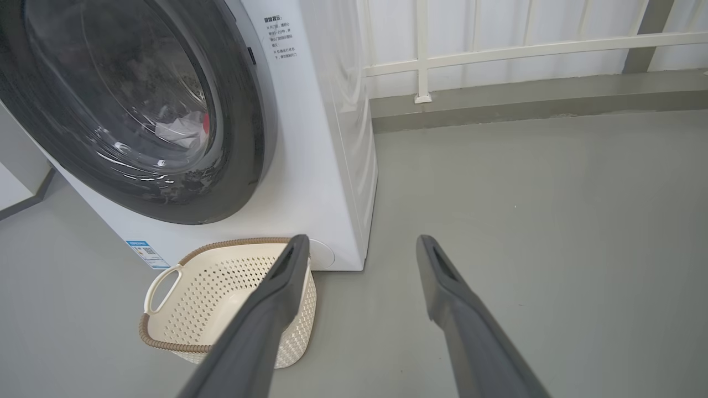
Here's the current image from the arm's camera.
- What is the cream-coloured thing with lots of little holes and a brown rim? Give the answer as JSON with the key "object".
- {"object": "basket"}
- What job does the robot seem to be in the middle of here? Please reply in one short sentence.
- It seems to be doing a laundry task.
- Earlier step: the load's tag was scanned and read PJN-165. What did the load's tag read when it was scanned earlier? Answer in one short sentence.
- The load's tag read PJN-165.
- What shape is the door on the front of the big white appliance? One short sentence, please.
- The door is round.
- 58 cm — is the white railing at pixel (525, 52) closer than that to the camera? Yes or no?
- No.
